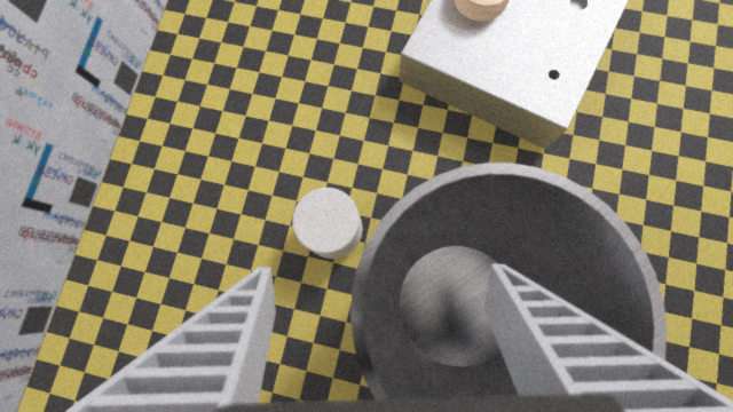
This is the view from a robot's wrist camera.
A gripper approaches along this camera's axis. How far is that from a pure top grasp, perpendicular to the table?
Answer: About 12 deg
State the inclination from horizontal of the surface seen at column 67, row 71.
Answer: About 90 deg
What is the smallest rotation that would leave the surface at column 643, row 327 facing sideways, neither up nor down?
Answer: About 9 deg
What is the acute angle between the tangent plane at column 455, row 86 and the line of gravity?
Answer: About 0 deg
